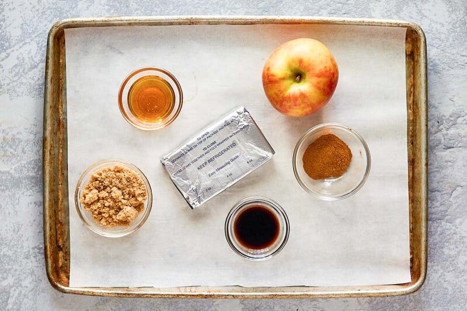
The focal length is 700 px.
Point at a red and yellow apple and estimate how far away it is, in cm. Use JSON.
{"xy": [300, 77], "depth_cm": 76.5}
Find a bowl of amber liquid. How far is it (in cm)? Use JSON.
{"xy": [150, 98], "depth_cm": 83.2}
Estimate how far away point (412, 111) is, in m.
0.820
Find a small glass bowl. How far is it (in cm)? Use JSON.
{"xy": [347, 177], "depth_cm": 82.7}
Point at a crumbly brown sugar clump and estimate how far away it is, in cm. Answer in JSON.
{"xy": [114, 196], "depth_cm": 80.8}
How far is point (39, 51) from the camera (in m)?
0.852
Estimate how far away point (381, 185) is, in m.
0.821
